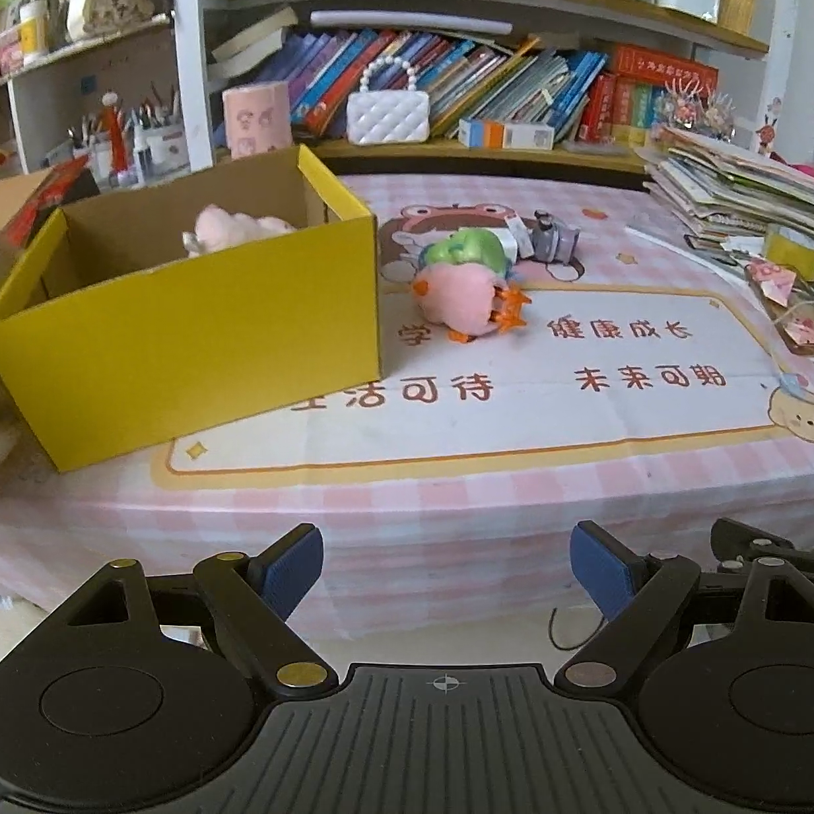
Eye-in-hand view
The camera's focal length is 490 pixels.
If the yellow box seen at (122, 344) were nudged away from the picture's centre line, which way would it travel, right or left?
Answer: left
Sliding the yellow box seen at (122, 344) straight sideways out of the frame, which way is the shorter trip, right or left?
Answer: left
